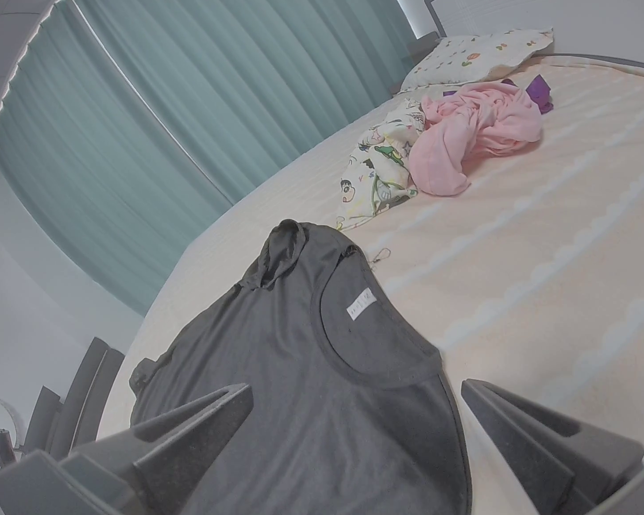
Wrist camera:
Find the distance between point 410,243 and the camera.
Point 410,243 sits about 24.7 cm away.
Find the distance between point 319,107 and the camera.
Point 319,107 sits about 135.7 cm away.
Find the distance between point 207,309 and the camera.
Point 207,309 sits about 44.2 cm away.
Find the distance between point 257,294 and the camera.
Point 257,294 sits about 36.5 cm away.
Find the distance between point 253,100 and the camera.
Point 253,100 sits about 128.1 cm away.
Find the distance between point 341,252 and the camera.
Point 341,252 sits about 29.0 cm away.
